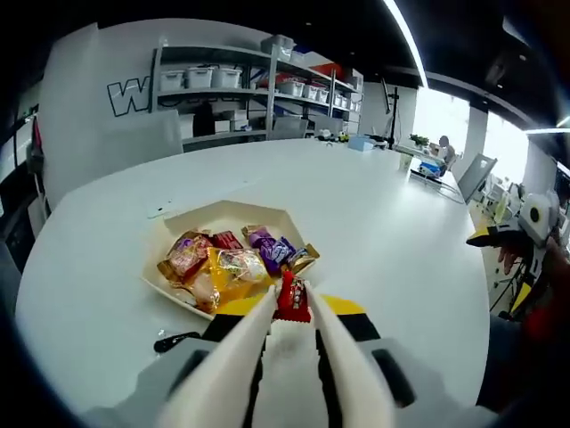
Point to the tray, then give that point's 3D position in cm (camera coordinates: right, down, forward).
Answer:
(264,214), at (-3.6, 0.0, 28.7)

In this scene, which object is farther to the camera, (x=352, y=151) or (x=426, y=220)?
(x=352, y=151)

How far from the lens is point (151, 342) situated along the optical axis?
0.11 meters

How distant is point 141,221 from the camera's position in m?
0.28

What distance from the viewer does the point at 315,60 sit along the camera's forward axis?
3.02m

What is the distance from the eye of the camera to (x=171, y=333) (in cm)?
12.9

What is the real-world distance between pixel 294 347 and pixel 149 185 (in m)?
0.56

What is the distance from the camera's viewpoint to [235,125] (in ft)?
7.45

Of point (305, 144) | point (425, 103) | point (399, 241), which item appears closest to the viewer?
point (399, 241)

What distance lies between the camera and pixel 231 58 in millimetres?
1769

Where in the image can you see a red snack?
(293,299)

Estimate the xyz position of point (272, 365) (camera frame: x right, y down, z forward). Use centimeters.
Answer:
(-1.4, 12.8, 12.2)

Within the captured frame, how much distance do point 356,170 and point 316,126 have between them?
2.13 m

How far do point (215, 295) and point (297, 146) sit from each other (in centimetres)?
101.5

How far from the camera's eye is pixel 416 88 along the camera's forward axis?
3.51m

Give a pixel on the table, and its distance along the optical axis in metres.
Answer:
(393, 223), 0.344 metres

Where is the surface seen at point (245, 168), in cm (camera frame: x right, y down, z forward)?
(-13.9, -14.6, 58.3)

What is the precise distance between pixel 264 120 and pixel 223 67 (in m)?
1.17

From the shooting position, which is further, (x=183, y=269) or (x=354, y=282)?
(x=354, y=282)

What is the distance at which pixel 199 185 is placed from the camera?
451mm
